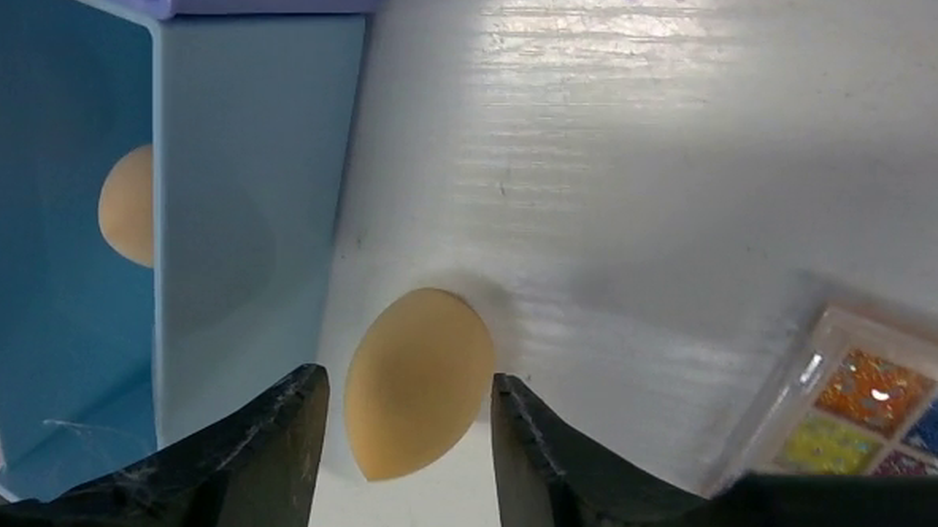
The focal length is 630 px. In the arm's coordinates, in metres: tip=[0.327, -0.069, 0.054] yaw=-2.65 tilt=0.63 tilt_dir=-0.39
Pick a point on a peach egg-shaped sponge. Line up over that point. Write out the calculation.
Peach egg-shaped sponge: at (421, 372)
Spot straight below the gripper: (442, 347)
Error right in the picture ≈ -0.002 m
Error up in the picture ≈ -0.004 m
Picture right, in the arm's axes = (cos(yaw), sin(yaw)) = (cos(-2.65), sin(-2.65)) = (-0.882, -0.472)
Picture up, in the arm's axes = (-sin(yaw), cos(yaw)) = (0.472, -0.882)
Move = error right × picture right + error up × picture up = -0.002 × (-0.882, -0.472) + (-0.004) × (0.472, -0.882) = (0.000, 0.004) m
Goal = tip + move = (0.327, -0.069) + (0.000, 0.004) = (0.327, -0.065) m
Distance to move = √(0.000² + 0.004²) = 0.004 m
Already lined up (within 0.02 m)? 0.004 < 0.02, so yes
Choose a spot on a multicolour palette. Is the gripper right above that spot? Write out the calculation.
Multicolour palette: at (851, 408)
Spot straight below the gripper: (442, 347)
Error right in the picture ≈ 0.098 m
Error up in the picture ≈ -0.003 m
Picture right, in the arm's axes = (cos(yaw), sin(yaw)) = (cos(-2.65), sin(-2.65)) = (-0.882, -0.472)
Picture up, in the arm's axes = (-sin(yaw), cos(yaw)) = (0.472, -0.882)
Move = error right × picture right + error up × picture up = 0.098 × (-0.882, -0.472) + (-0.003) × (0.472, -0.882) = (-0.088, -0.044) m
Goal = tip + move = (0.327, -0.069) + (-0.088, -0.044) = (0.239, -0.113) m
Distance to move = √((-0.088)² + (-0.044)²) = 0.098 m
Lined up (within 0.02 m)? 0.098 ≥ 0.02, so no
